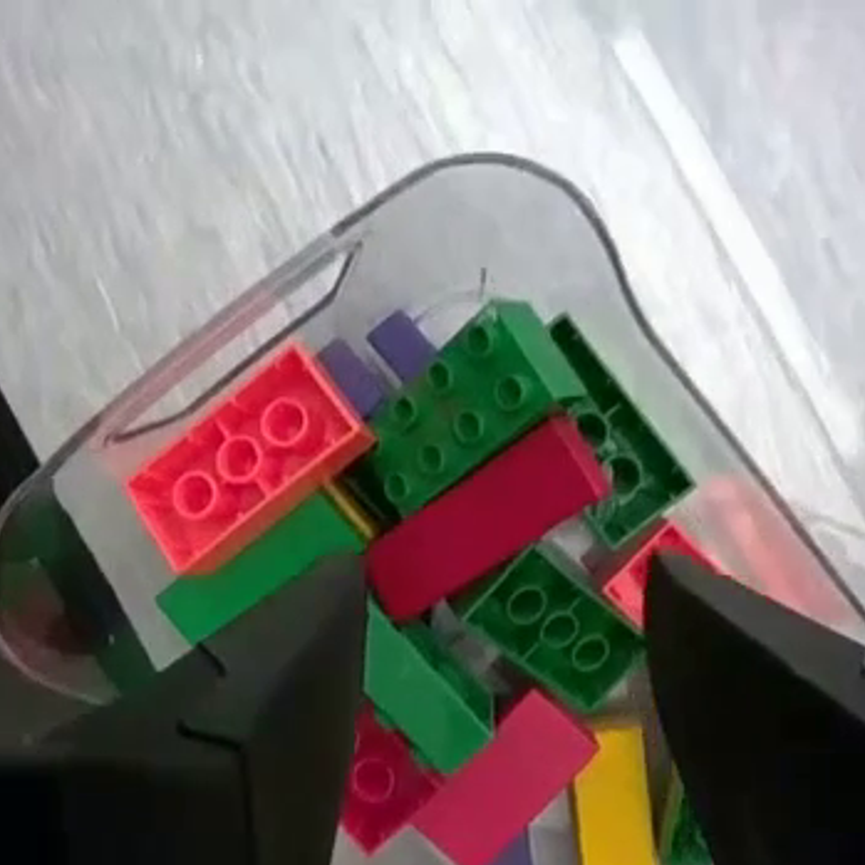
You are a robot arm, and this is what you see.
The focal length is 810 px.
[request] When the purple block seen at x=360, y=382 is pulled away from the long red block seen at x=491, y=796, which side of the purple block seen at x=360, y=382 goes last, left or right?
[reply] right
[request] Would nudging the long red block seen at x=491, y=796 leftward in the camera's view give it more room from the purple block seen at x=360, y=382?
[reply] no
